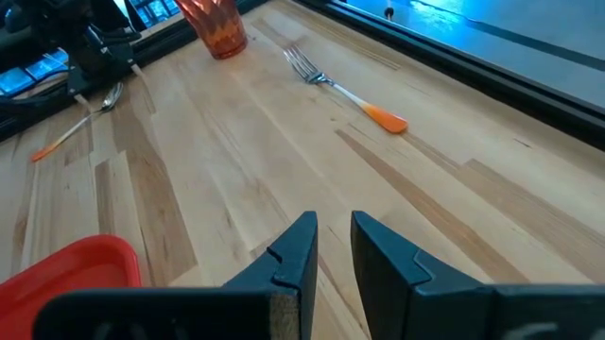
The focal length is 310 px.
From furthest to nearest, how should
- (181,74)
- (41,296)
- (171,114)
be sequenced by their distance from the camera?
(181,74) > (171,114) > (41,296)

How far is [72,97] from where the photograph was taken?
1.762ft

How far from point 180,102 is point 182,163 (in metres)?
0.137

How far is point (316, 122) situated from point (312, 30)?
219mm

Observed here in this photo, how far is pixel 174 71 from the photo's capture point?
20.66 inches

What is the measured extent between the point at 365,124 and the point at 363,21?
0.199m

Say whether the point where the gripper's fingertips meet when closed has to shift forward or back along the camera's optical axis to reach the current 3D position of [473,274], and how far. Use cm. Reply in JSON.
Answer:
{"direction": "forward", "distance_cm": 10.3}

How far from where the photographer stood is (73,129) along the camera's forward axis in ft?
1.593

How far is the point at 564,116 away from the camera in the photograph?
25.7 cm

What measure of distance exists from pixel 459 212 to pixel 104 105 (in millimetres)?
536

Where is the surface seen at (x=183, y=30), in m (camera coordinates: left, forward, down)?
(0.241, 0.593, -0.273)

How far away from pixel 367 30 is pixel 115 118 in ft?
1.326

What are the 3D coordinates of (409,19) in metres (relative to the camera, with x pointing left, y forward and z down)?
(-0.700, 2.121, -1.054)

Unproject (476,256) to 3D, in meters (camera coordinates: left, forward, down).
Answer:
(-0.120, 0.219, 0.061)

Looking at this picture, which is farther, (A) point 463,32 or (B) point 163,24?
(A) point 463,32

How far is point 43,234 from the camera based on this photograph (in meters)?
0.350

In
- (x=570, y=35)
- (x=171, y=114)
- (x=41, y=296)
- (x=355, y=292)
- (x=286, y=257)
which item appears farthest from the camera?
(x=570, y=35)

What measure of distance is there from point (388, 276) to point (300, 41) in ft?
1.542

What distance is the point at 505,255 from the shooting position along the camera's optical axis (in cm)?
21.4

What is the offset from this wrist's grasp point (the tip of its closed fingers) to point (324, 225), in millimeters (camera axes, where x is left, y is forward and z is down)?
(-3, 157, 28)

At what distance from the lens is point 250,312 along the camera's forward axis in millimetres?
35

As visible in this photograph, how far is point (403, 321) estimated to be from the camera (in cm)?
6.3

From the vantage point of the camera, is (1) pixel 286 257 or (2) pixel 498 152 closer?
(1) pixel 286 257

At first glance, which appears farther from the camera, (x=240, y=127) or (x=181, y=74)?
(x=181, y=74)

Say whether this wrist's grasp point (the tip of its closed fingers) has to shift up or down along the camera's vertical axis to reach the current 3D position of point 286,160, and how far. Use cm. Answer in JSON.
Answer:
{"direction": "up", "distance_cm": 3.1}

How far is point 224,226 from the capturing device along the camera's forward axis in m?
0.293

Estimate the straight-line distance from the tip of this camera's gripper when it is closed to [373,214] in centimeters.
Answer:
15.8
